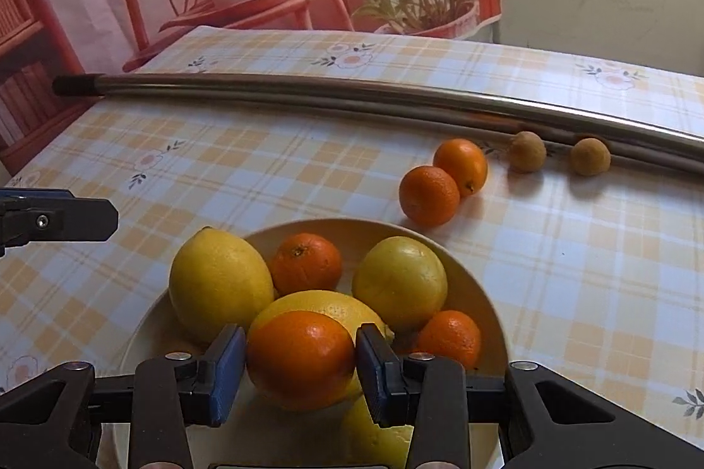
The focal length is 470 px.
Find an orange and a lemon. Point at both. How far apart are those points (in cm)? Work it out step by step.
Orange: pixel (298, 358), depth ≈ 12.7 cm
Lemon: pixel (218, 281), depth ≈ 22.8 cm
Gap across the image ≈ 4.1 cm
Depth gap = 22.8 − 12.7 = 10.1 cm
Total distance = √(gap across the image² + depth gap²) = √(4.1² + 10.1²) = 10.9 cm
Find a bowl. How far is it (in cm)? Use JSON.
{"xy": [257, 435], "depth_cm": 21.5}
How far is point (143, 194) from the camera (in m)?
0.390
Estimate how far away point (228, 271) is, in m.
0.230
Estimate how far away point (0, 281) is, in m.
0.358
